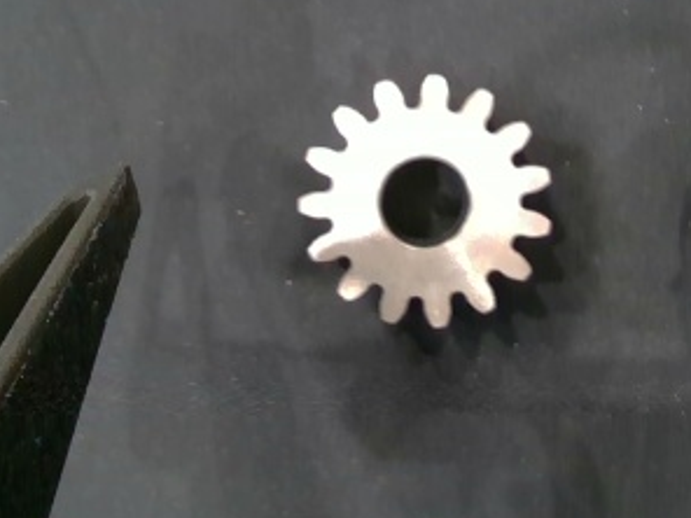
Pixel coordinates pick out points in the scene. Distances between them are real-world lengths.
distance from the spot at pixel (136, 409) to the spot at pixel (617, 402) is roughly 9.9 cm
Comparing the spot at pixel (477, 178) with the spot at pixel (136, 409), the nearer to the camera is the spot at pixel (477, 178).
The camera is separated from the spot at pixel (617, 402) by 15.4 cm.
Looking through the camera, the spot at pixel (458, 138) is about 12.5 cm away.
